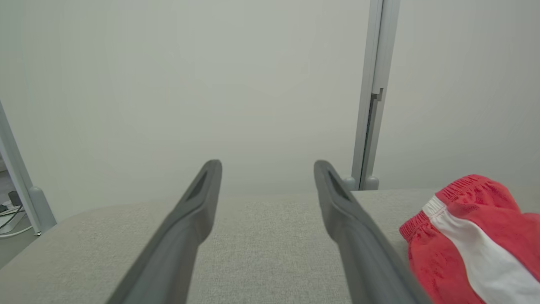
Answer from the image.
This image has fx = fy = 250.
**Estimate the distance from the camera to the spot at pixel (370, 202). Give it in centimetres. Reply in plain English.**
Roughly 40.0cm from the viewpoint.

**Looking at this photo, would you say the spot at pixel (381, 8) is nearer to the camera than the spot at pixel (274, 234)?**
no

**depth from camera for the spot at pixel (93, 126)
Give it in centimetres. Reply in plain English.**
The depth is 66.1cm.

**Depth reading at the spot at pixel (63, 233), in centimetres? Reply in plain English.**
Approximately 37.2cm.

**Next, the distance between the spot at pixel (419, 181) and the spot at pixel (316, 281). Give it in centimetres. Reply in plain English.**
Estimated: 64.0cm.

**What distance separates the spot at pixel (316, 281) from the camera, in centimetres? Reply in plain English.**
Its depth is about 25.6cm.

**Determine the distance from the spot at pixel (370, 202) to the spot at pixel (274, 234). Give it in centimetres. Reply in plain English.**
They're about 17.9cm apart.

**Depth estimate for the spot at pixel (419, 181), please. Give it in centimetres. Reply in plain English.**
73.9cm or so.

